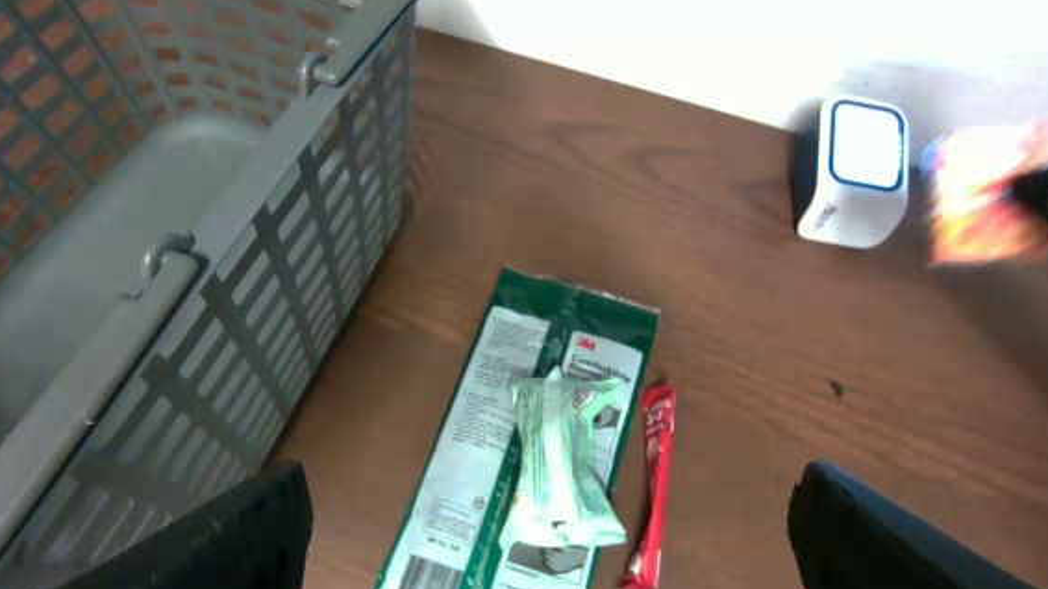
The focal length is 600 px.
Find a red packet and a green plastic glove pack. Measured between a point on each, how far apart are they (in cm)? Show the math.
Red packet: pixel (639, 580), depth ≈ 40.0 cm
Green plastic glove pack: pixel (478, 560), depth ≈ 39.8 cm
Offset in the image plane ≈ 10.8 cm
Depth offset = 40.0 - 39.8 = 0.2 cm
Distance = √(offset in the image plane² + depth offset²) = √(10.8² + 0.2²) = 10.8 cm
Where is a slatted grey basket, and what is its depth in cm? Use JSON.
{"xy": [182, 76], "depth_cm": 49.9}
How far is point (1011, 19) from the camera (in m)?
0.513
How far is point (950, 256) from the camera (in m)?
0.345
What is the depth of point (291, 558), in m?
0.094
